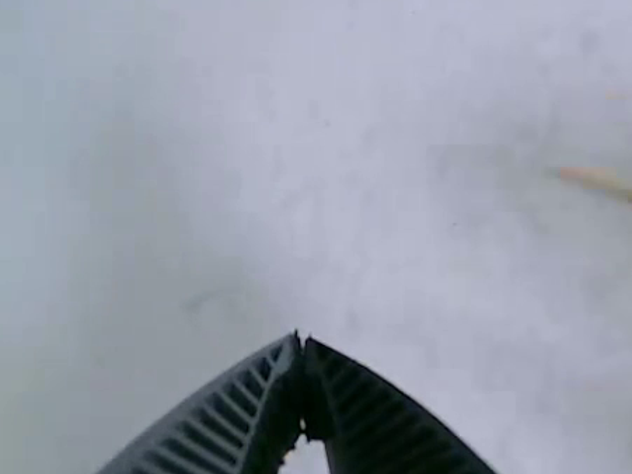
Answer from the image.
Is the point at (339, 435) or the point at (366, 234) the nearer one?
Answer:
The point at (339, 435)
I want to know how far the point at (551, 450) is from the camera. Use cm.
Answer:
16.3 centimeters
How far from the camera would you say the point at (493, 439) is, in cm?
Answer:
16.7 centimeters
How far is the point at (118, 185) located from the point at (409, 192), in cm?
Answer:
9.9 centimeters
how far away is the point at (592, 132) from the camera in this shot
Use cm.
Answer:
18.1 centimeters
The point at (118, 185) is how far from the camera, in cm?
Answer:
21.7 centimeters
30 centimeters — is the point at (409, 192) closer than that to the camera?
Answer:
Yes
